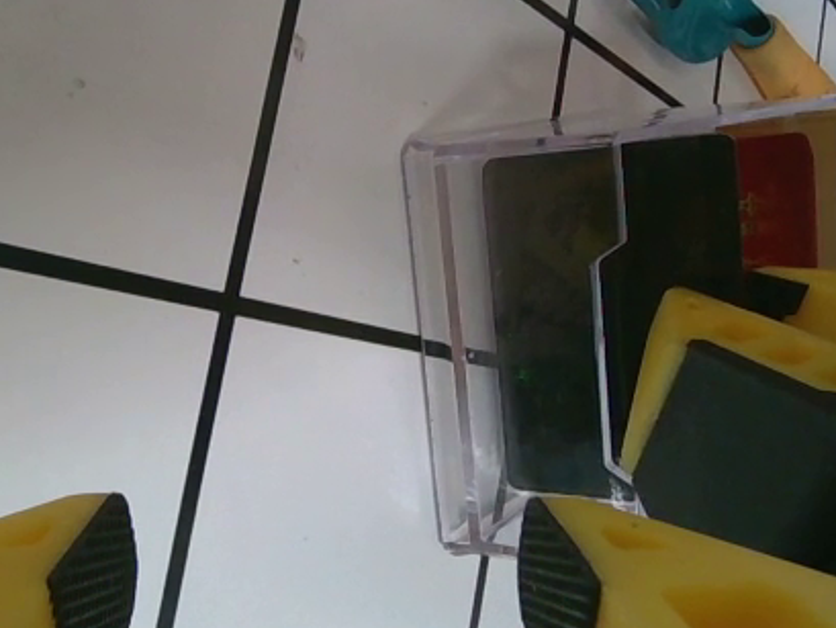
> How far is the fingertip position from the dark strip seen at (x=252, y=193) (inches)?
3.3
